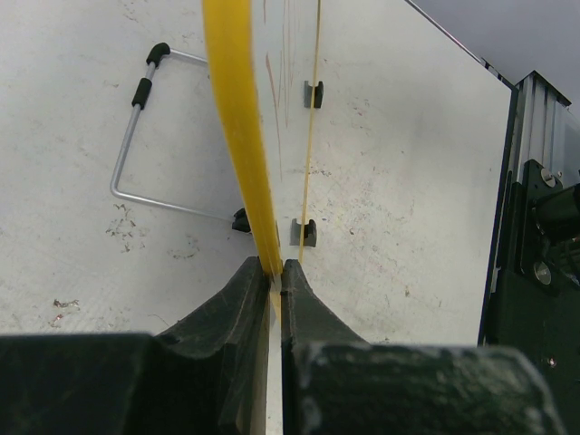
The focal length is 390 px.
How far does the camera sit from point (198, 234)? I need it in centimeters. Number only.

31.3

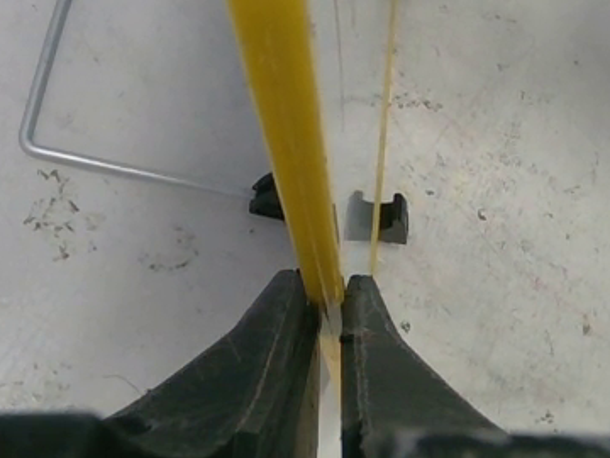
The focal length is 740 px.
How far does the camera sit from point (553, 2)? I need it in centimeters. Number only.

44.9

